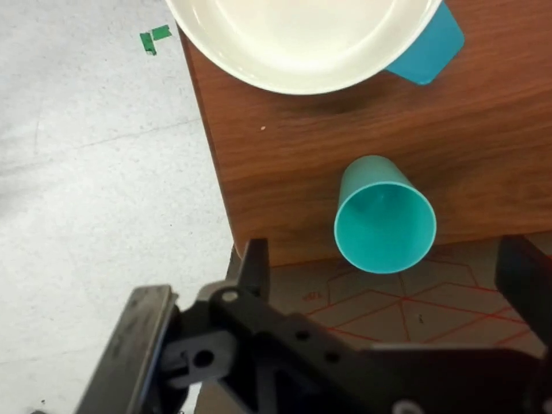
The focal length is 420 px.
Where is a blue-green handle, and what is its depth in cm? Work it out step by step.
Location: (430, 48)
Opposite edges: (417, 38), (447, 63)
Size in the image = √((447 - 417)² + (63 - 38)²) = 39 px
Actual size ≈ 1.8 cm
Depth = focal length × actual size / size in the image = 420 × 1.8 / 39 = 19.4 cm
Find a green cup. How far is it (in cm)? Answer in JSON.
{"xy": [385, 227], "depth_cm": 24.9}
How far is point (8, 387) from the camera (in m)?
1.403
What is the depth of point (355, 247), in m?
0.234
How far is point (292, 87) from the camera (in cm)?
19.9
